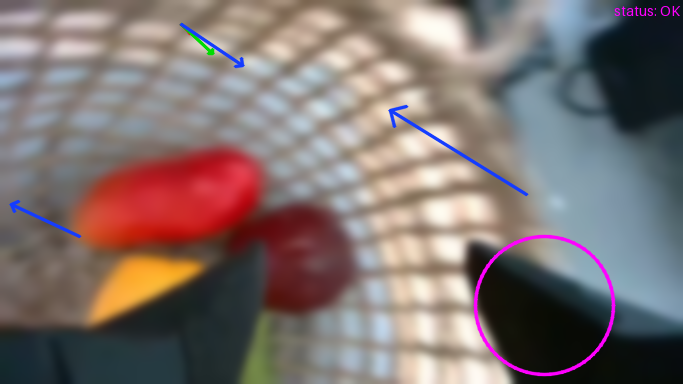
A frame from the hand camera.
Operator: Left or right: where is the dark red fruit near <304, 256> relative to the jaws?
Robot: left
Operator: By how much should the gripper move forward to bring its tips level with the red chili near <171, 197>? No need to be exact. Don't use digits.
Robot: ten centimetres
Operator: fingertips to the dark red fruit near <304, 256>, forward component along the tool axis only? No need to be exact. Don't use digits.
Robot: ten centimetres
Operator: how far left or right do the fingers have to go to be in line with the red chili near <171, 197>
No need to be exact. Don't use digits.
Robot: eleven centimetres left
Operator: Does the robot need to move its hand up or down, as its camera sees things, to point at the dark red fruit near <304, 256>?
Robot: down
